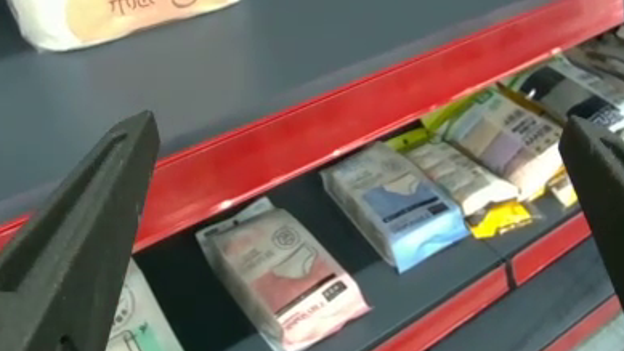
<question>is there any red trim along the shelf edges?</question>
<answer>yes, there is</answer>
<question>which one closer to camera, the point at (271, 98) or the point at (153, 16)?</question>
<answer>The point at (271, 98)</answer>
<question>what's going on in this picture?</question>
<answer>a gripper's two dark jaws are in front of dark store shelves with red edges, holding a row of packaged goods in soft plastic packs.</answer>
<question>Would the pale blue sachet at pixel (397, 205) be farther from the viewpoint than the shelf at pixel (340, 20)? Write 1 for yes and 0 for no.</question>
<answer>1</answer>
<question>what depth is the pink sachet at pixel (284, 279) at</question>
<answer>673mm</answer>
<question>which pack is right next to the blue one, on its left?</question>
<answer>the pink and white pack</answer>
